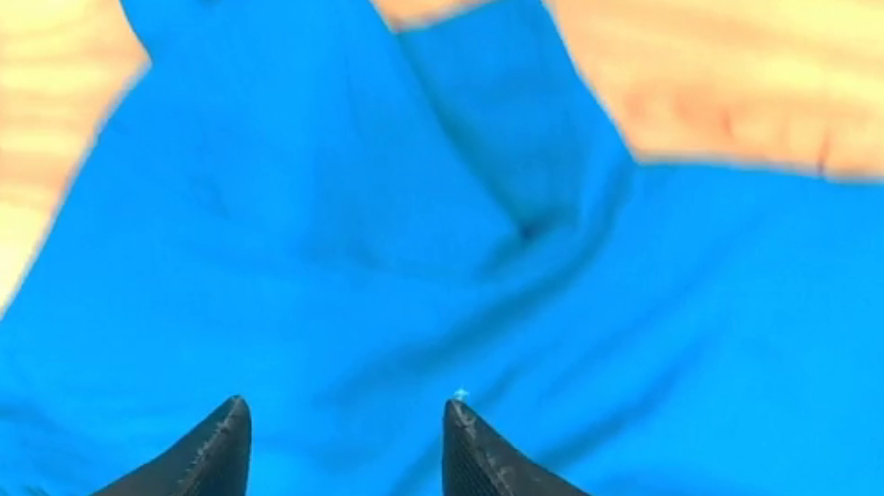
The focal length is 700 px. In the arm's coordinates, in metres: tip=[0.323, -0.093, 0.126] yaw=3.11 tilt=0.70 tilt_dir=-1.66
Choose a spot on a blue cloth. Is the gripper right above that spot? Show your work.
Blue cloth: at (340, 220)
Where the gripper would land: (331, 330)
Offset right in the picture ≈ 0.003 m
Offset up in the picture ≈ 0.040 m
Picture right, in the arm's axes = (cos(yaw), sin(yaw)) = (cos(3.11), sin(3.11)) = (-1.000, 0.032)
Picture up, in the arm's axes = (-sin(yaw), cos(yaw)) = (-0.032, -1.000)
Move = offset right × picture right + offset up × picture up = 0.003 × (-1.000, 0.032) + 0.040 × (-0.032, -1.000) = (-0.004, -0.040) m
Target = tip + move = (0.323, -0.093) + (-0.004, -0.040) = (0.319, -0.133) m
Length of the move = √((-0.004)² + (-0.040)²) = 0.040 m
Lined up (within 0.02 m)? 0.040 ≥ 0.02, so no
